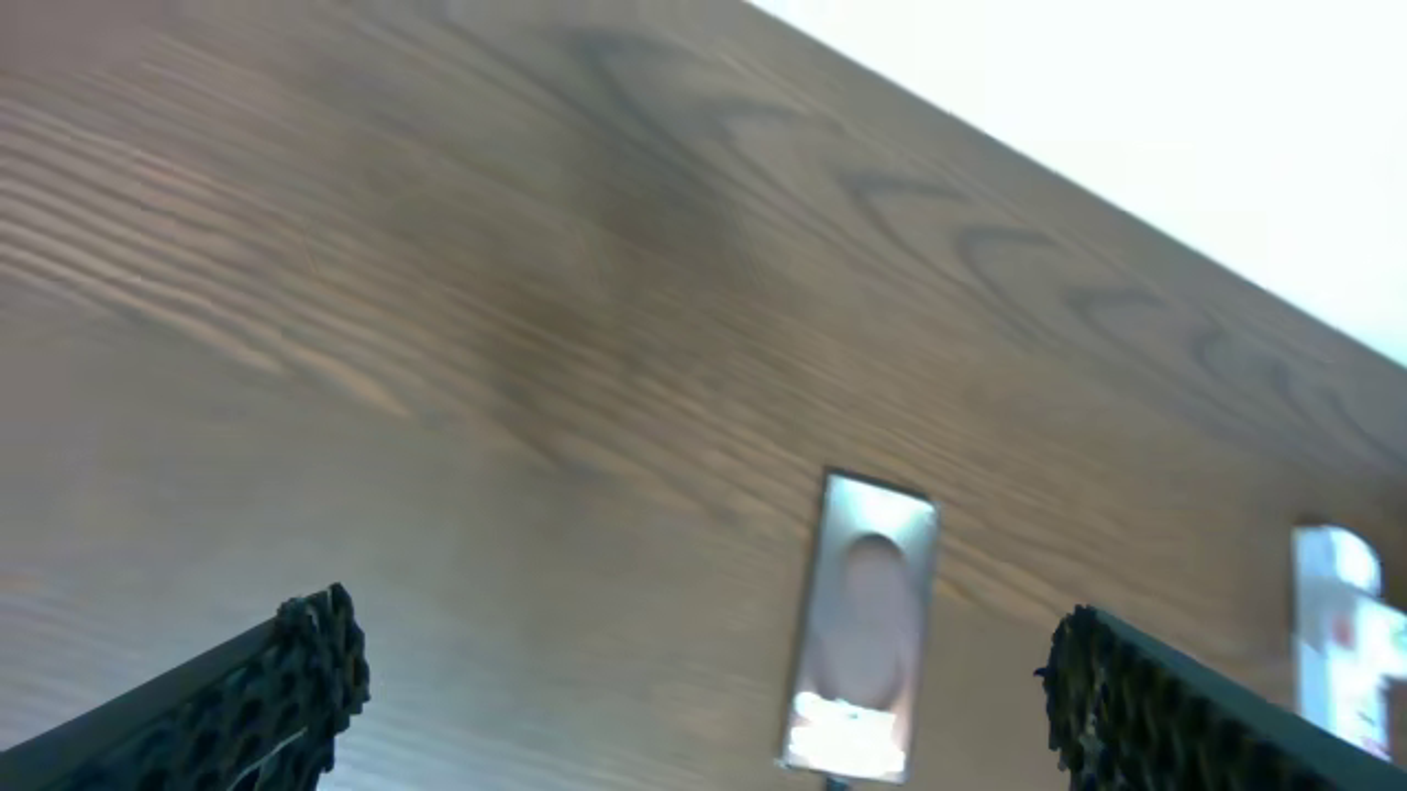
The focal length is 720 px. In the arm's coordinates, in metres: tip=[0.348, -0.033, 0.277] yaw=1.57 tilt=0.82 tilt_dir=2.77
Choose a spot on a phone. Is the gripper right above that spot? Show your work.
Phone: at (862, 627)
Going straight down, the gripper lands at: (495, 618)
Gap right in the picture ≈ 0.202 m
Gap up in the picture ≈ -0.005 m
Picture right, in the arm's axes = (cos(yaw), sin(yaw)) = (cos(1.57), sin(1.57)) = (0.001, 1.000)
Picture up, in the arm's axes = (-sin(yaw), cos(yaw)) = (-1.000, 0.001)
Move = gap right · picture right + gap up · picture up = 0.202 · (0.001, 1.000) + (-0.005) · (-1.000, 0.001) = (0.005, 0.202) m
New position = tip + move = (0.348, -0.033) + (0.005, 0.202) = (0.353, 0.169) m
Length of the move = √(0.005² + 0.202²) = 0.202 m
Lined up (within 0.02 m)? 0.202 ≥ 0.02, so no
